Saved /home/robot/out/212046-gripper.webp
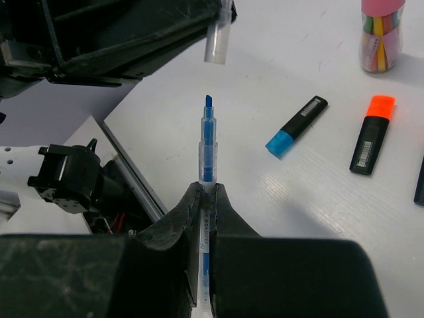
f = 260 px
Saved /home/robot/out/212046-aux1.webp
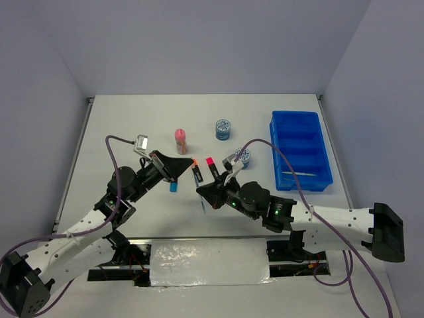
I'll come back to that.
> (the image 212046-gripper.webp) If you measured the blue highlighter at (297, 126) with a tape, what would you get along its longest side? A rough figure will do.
4 in
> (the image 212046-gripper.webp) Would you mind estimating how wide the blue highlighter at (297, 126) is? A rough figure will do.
1 in
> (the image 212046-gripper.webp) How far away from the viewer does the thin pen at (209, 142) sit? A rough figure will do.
5 in
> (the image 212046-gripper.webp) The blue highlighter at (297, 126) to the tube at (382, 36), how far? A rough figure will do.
6 in
